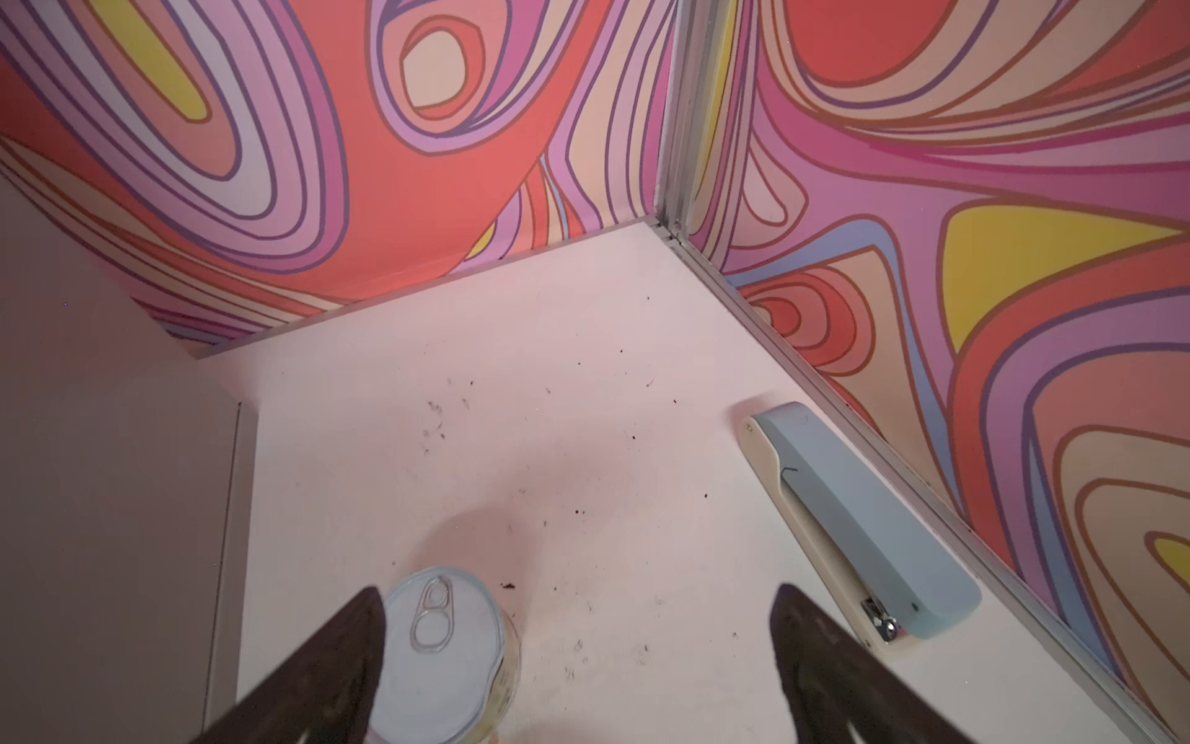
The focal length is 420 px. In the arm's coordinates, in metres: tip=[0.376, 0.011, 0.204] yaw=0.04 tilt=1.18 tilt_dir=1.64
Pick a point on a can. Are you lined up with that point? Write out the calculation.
Can: pixel (452, 644)
Where the gripper would land if it went straight down: (587, 698)
Gap right in the picture ~ -0.065 m
Gap up in the picture ~ 0.017 m
Picture right, in the arm's axes = (cos(yaw), sin(yaw)) = (cos(0.04), sin(0.04)) = (0.999, 0.040)
Picture up, in the arm's axes = (-sin(yaw), cos(yaw)) = (-0.040, 0.999)
Move = gap right * picture right + gap up * picture up = -0.065 * (0.999, 0.040) + 0.017 * (-0.040, 0.999) = (-0.066, 0.014) m
Goal = tip + move = (0.376, 0.011) + (-0.066, 0.014) = (0.310, 0.025) m
Distance to move = sqrt((-0.066)**2 + 0.014**2) = 0.067 m
Lined up (within 0.02 m)? 0.067 >= 0.02, so no
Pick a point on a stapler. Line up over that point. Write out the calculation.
Stapler: pixel (902, 590)
Where the gripper would land if it went straight down: (587, 698)
Gap right in the picture ~ 0.167 m
Gap up in the picture ~ 0.036 m
Picture right, in the arm's axes = (cos(yaw), sin(yaw)) = (cos(0.04), sin(0.04)) = (0.999, 0.040)
Picture up, in the arm's axes = (-sin(yaw), cos(yaw)) = (-0.040, 0.999)
Move = gap right * picture right + gap up * picture up = 0.167 * (0.999, 0.040) + 0.036 * (-0.040, 0.999) = (0.165, 0.043) m
Goal = tip + move = (0.376, 0.011) + (0.165, 0.043) = (0.541, 0.054) m
Distance to move = sqrt(0.165**2 + 0.043**2) = 0.171 m
Lined up before the move (within 0.02 m)? 0.171 >= 0.02, so no
